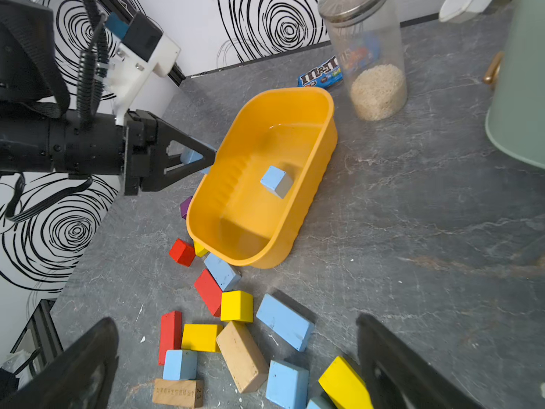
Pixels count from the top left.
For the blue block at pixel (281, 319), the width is 29 millimeters.
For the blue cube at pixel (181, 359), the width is 40 millimeters.
